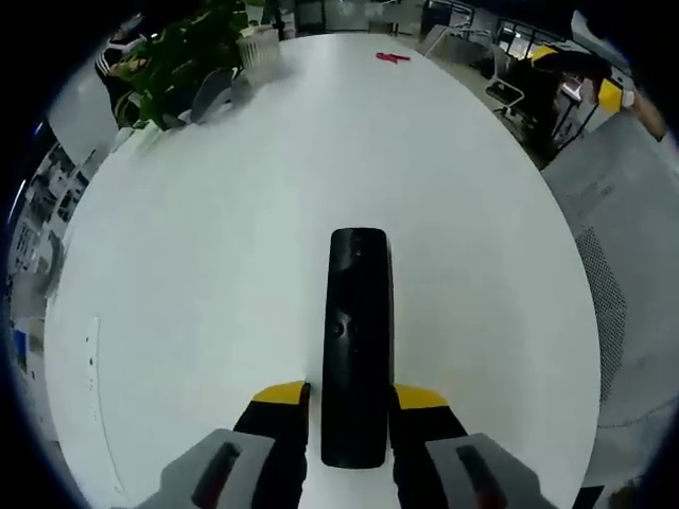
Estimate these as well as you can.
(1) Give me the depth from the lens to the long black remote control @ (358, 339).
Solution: 12.1 centimeters
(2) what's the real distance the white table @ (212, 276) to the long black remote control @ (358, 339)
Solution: 12.7 centimeters
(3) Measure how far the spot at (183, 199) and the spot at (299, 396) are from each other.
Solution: 24.0 centimeters
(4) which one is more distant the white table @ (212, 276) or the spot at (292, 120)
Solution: the spot at (292, 120)
